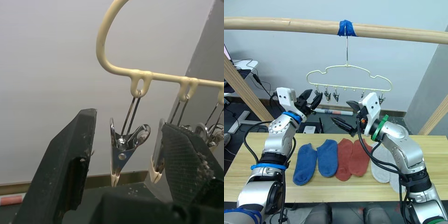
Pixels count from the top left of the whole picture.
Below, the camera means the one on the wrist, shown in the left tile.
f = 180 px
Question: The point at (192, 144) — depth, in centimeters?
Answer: 7.3 cm

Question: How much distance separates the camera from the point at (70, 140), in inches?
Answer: 2.8 in

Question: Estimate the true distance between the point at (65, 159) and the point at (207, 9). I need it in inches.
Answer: 40.6 in

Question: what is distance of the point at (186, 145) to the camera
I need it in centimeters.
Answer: 7.7 cm

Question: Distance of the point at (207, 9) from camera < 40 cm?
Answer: nope

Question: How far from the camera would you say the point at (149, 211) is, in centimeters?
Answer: 4.2 cm

